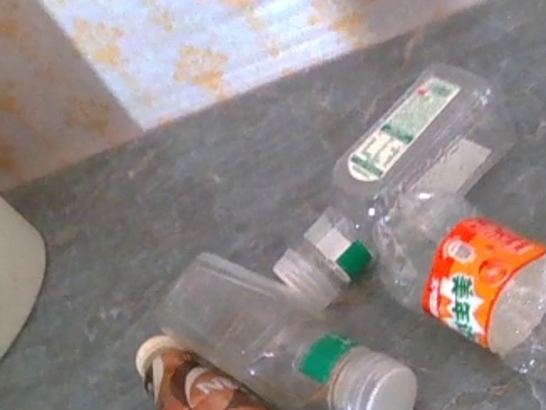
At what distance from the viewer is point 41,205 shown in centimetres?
68.9

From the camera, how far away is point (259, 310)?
1.169 ft

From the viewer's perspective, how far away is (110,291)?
534 mm

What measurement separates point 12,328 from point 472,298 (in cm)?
41.1

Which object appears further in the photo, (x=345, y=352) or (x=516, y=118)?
(x=516, y=118)

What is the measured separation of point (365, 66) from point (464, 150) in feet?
0.63

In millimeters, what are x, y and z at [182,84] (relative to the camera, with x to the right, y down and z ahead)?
(-85, -112, 631)

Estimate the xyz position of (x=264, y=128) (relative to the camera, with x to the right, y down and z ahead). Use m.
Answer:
(-0.007, -0.064, 0.565)

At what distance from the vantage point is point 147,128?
67.4cm

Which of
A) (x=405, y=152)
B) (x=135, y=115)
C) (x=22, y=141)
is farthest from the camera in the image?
(x=22, y=141)

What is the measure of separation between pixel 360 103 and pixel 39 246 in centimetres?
32.2

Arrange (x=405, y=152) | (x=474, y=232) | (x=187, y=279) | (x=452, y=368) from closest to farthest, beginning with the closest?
(x=474, y=232), (x=452, y=368), (x=405, y=152), (x=187, y=279)

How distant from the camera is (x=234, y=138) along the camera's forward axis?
57.9 cm

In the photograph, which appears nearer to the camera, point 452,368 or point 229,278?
point 452,368

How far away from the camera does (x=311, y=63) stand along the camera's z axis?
1.937 ft

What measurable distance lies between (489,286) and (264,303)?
0.403 ft

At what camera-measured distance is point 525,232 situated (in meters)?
0.37

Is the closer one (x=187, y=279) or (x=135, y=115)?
(x=187, y=279)

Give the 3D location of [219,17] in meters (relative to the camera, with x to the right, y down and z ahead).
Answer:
(-0.045, -0.158, 0.571)

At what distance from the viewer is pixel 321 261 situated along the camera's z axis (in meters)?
0.38

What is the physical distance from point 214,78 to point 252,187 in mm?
146

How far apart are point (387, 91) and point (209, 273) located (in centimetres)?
21.4

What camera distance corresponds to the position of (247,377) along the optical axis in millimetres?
347
